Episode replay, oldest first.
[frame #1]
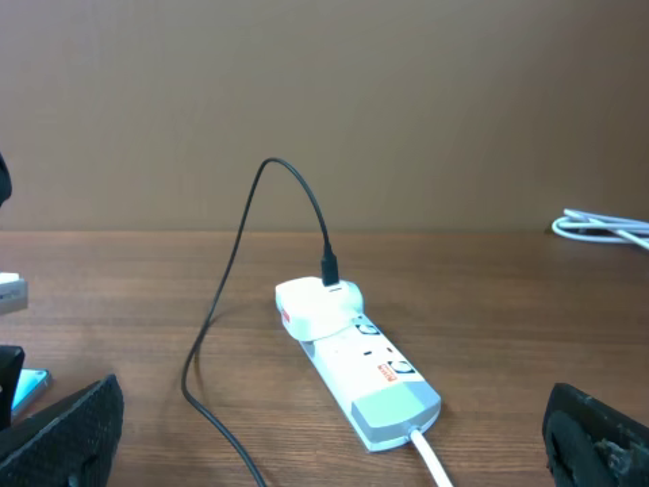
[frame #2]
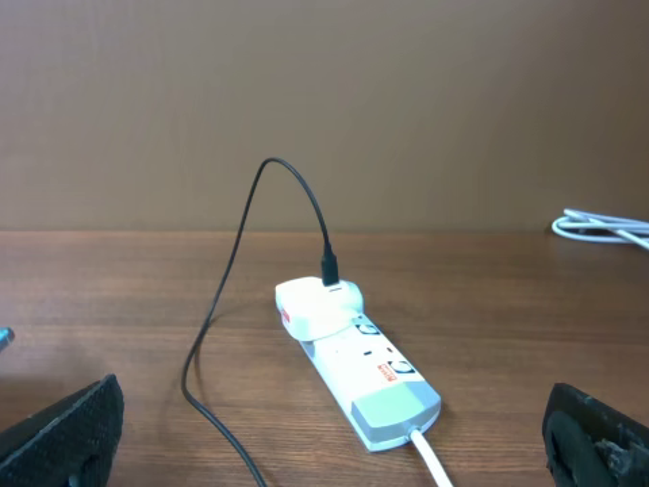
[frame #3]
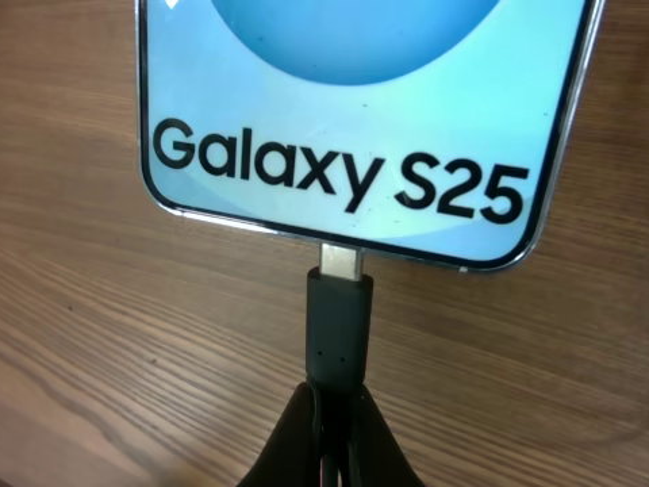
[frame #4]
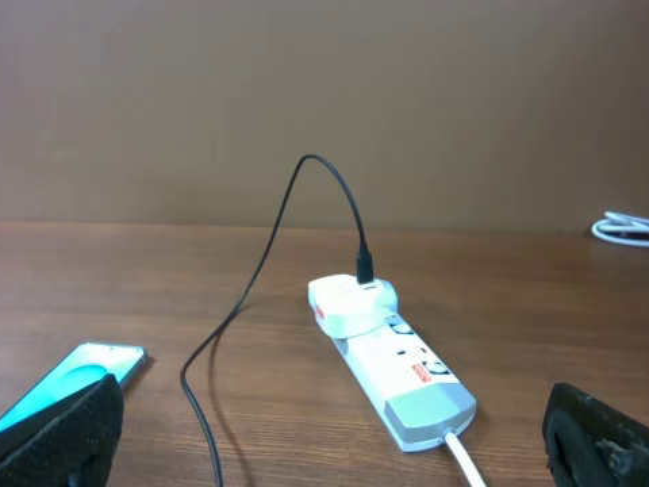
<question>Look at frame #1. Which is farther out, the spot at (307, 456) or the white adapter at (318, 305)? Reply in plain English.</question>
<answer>That would be the white adapter at (318, 305).</answer>
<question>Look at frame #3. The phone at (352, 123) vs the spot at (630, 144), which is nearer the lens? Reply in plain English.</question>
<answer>The phone at (352, 123) is closest.</answer>
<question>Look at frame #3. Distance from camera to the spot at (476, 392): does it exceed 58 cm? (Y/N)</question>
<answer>N</answer>
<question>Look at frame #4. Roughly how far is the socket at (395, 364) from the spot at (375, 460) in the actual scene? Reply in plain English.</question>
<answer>Around 7.4 cm, point to point.</answer>
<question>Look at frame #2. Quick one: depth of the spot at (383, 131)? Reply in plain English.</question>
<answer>Approximately 60.0 cm.</answer>
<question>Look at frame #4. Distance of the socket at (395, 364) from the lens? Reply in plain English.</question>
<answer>It's 34.4 cm away.</answer>
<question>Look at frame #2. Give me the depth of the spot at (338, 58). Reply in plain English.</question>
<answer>Around 56.2 cm.</answer>
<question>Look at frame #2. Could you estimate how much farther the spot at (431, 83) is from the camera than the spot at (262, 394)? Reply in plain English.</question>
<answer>21.5 cm behind.</answer>
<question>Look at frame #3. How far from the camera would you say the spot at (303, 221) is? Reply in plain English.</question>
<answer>Its depth is about 7.4 cm.</answer>
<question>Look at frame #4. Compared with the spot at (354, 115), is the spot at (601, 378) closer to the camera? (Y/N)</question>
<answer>Y</answer>
